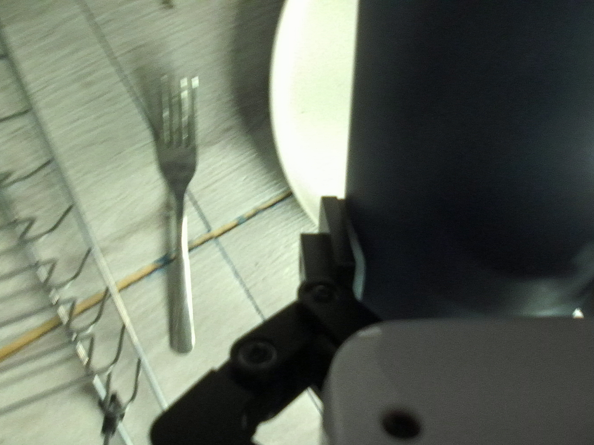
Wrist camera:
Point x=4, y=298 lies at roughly 266 millimeters from the camera.
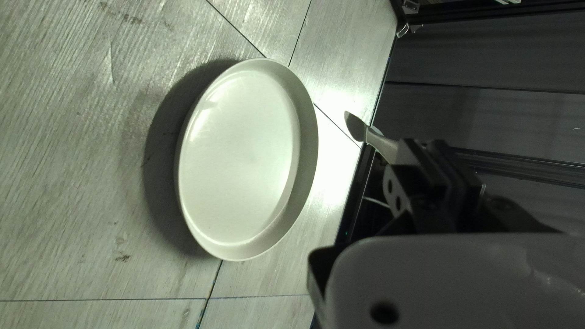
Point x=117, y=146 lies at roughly 299 millimeters from the camera.
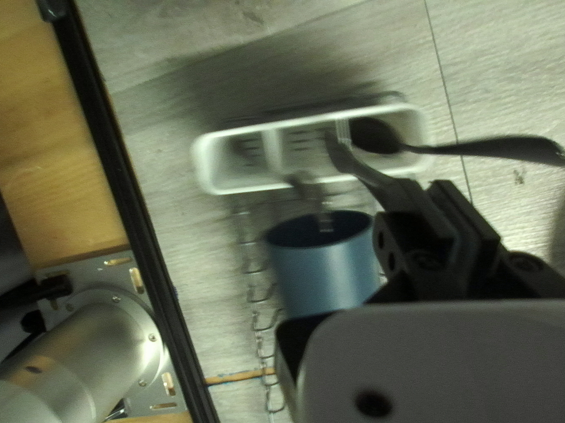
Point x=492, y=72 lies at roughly 354 millimeters from the camera.
